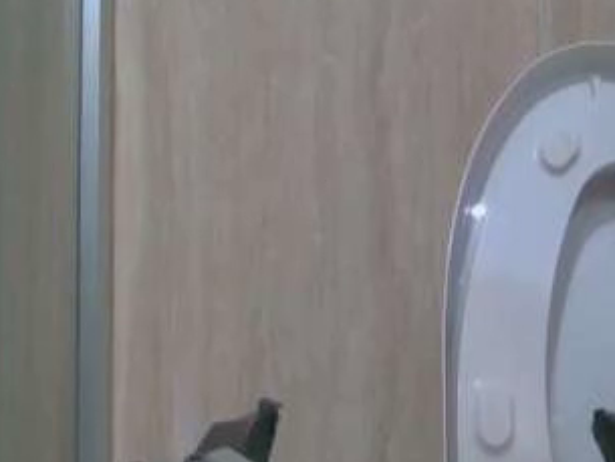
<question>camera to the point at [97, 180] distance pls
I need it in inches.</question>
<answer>Approximately 34.9in.</answer>
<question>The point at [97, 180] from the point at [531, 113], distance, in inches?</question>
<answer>I get 21.8in.</answer>
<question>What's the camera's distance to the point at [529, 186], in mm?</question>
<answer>I'd say 587mm.</answer>
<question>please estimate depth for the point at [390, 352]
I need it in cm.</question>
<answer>88.5cm, roughly.</answer>
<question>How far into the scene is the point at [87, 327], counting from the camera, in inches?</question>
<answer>Roughly 34.6in from the viewpoint.</answer>
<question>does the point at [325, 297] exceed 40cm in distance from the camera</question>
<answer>yep</answer>
